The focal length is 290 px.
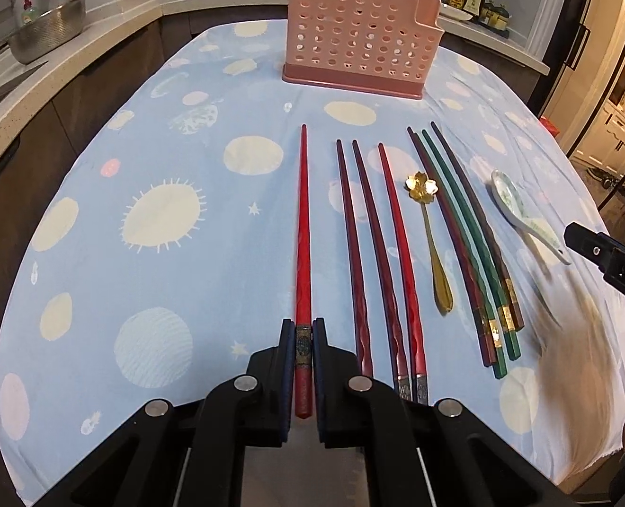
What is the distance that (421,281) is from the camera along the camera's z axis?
17.9 cm

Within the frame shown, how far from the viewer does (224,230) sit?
0.183 m

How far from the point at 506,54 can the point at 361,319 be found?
1.058m

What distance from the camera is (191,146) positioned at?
0.740 ft

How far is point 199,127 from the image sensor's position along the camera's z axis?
0.241 meters

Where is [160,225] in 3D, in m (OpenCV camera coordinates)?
(-0.104, -0.019, 0.180)

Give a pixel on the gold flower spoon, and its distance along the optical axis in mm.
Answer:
(433,247), 196 mm

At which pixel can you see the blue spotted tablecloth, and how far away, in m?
[122, 143], 0.225 m

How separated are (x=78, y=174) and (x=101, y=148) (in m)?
0.038

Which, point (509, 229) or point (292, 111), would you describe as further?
point (292, 111)

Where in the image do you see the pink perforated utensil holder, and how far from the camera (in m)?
(356, 51), 0.271 m

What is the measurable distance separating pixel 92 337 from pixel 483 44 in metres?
1.107

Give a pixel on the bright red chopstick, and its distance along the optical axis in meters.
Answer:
(302,237), 0.185 meters

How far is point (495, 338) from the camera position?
6.23 inches

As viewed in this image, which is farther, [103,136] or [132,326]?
[103,136]

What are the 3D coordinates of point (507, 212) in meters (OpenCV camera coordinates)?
(0.180, -0.038, 0.223)

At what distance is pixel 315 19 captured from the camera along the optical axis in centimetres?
23.8

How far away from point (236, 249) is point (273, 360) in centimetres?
10.1

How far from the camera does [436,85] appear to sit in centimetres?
36.8

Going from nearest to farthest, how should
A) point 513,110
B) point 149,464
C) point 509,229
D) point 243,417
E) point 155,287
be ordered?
1. point 149,464
2. point 243,417
3. point 155,287
4. point 509,229
5. point 513,110

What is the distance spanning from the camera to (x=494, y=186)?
23.1 cm
